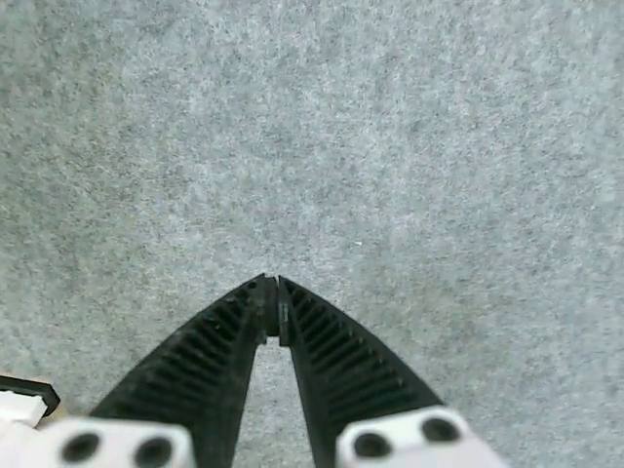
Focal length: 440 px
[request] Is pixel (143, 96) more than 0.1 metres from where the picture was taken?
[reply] yes
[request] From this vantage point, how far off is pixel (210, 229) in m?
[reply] 0.228 metres
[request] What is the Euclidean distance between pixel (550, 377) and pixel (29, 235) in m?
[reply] 0.314 metres
